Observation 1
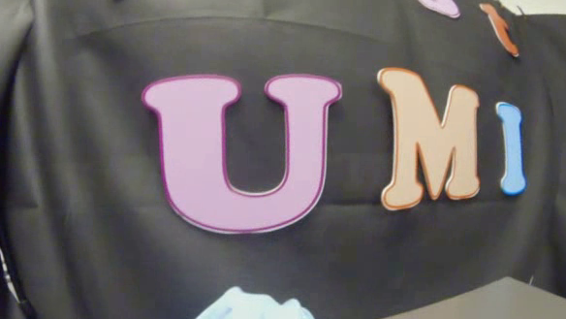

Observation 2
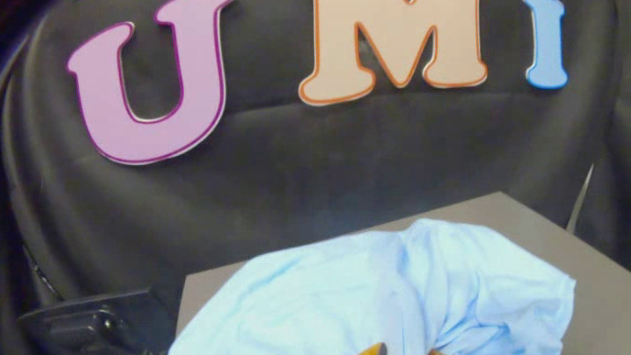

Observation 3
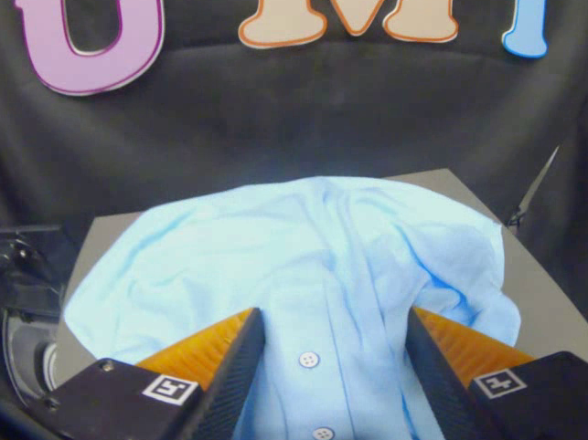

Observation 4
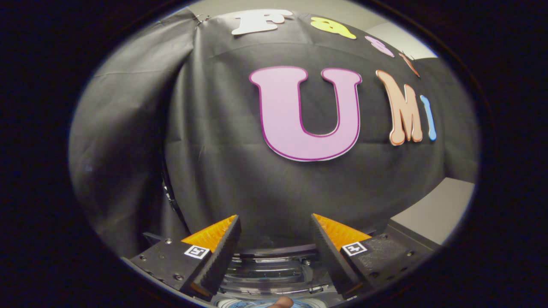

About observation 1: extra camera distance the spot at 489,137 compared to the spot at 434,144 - 90 mm.
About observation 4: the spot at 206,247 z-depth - 71 mm.
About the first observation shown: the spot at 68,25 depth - 448 mm.
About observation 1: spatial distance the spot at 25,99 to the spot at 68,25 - 191 mm.
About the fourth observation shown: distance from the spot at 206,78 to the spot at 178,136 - 235 mm.
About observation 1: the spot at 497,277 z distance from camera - 700 mm.
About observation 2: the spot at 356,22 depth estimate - 376 mm.
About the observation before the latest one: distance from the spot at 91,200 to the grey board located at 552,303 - 696 mm.
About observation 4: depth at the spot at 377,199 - 382 mm.
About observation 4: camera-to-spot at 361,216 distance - 388 mm.
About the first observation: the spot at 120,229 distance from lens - 460 mm.
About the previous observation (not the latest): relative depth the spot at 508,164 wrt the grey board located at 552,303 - 415 mm.
